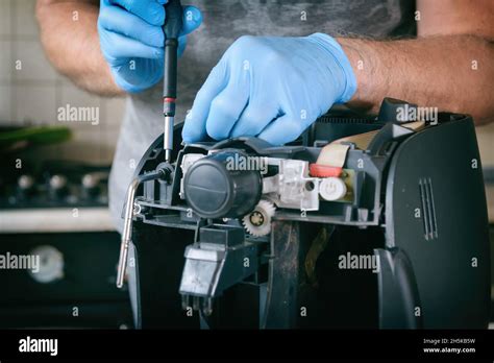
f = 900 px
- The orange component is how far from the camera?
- About 606 mm.
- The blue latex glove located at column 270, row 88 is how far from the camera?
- About 760 mm.
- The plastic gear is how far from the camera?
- About 626 mm.
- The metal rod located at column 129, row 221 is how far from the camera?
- About 636 mm.
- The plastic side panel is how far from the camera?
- About 678 mm.
